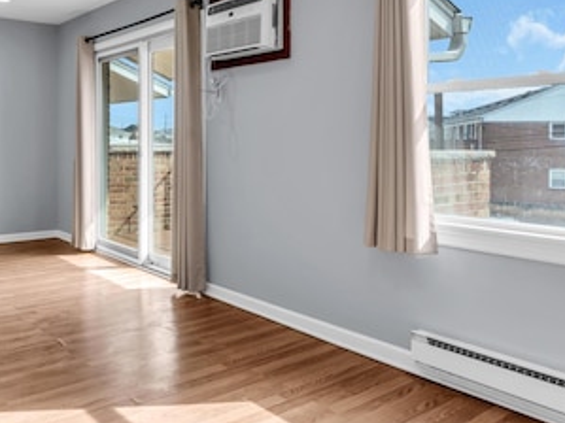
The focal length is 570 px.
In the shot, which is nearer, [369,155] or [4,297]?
[369,155]

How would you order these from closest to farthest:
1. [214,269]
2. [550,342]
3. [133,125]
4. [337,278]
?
1. [550,342]
2. [337,278]
3. [214,269]
4. [133,125]

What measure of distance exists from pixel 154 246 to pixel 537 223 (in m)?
3.29

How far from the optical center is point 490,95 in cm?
282

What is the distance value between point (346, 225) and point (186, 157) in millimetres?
1389

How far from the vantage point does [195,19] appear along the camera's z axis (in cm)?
410

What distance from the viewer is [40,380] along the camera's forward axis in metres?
2.69

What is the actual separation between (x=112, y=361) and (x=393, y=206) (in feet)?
5.36

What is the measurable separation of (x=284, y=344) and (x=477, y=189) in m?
1.34

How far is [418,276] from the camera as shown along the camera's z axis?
3.03 meters

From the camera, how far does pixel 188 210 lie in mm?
4139

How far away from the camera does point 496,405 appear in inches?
111

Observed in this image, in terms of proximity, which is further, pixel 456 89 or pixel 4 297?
pixel 4 297

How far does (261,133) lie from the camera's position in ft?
12.3

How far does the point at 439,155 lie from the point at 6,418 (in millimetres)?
2340

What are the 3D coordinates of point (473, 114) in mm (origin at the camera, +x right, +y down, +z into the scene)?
(877, -477, 2886)

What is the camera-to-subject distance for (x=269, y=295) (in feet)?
12.6

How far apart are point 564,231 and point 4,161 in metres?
5.21

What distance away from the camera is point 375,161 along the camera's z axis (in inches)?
116

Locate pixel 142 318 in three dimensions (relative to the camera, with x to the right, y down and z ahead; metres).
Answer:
(-0.92, 0.69, 3.68)

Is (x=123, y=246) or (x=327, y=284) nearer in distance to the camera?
(x=327, y=284)

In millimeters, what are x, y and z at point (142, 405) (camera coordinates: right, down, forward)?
(-628, 848, 2549)

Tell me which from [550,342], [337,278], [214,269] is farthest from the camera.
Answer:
[214,269]
